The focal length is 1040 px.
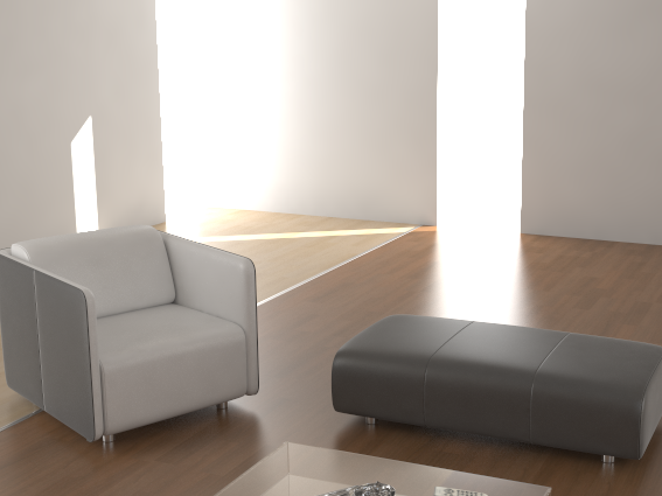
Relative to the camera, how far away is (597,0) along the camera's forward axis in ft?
24.1

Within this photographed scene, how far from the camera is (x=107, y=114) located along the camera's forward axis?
25.8 feet

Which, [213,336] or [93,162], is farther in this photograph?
[93,162]

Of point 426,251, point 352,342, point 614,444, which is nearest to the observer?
point 614,444

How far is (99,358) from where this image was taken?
4096 millimetres

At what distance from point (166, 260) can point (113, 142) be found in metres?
3.33

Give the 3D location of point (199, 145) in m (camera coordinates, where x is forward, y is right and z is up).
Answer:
(9.17, -1.14, 0.90)

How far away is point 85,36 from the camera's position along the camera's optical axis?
758 cm

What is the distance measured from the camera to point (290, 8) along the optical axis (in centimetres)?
850

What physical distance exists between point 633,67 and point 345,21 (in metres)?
2.35

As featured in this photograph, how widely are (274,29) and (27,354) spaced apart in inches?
187

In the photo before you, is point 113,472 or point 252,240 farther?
point 252,240

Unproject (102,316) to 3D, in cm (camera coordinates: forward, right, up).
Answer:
(467, -100, -30)

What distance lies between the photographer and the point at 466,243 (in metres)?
7.66

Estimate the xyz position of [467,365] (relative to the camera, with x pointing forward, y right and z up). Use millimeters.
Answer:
(4029, 534, -462)

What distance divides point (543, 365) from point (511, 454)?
0.37 metres

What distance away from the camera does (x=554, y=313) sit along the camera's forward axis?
19.2 feet

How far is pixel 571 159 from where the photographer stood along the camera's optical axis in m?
7.67

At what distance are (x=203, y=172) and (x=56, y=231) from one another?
6.47 ft

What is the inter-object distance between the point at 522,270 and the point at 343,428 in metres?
2.88

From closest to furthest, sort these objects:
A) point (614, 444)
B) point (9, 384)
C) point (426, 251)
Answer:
1. point (614, 444)
2. point (9, 384)
3. point (426, 251)

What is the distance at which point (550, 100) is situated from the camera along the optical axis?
7.66 metres

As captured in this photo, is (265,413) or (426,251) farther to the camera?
(426,251)
